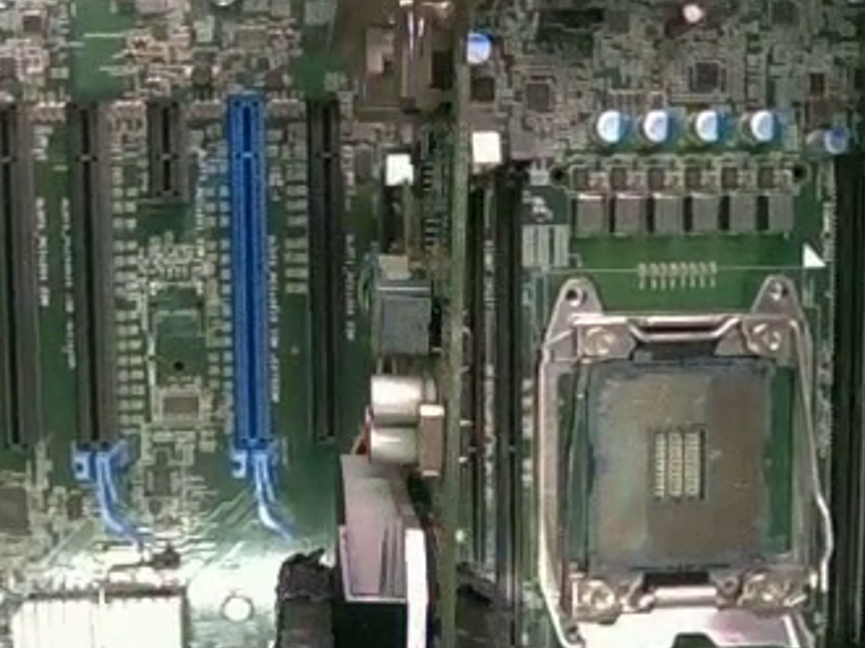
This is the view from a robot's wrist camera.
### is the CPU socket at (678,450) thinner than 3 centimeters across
No.

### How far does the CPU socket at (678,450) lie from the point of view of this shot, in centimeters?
Looking through the camera, the CPU socket at (678,450) is about 28.1 centimeters away.

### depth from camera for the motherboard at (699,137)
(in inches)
The camera is separated from the motherboard at (699,137) by 10.6 inches.

